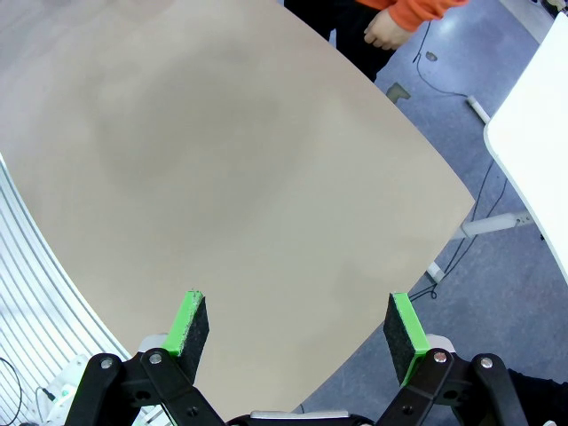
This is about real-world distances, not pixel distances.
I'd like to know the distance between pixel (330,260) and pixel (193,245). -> Close to 20.3 cm.
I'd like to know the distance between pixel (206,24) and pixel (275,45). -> Close to 13.9 cm.
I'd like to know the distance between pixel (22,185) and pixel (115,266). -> Close to 23.9 cm.
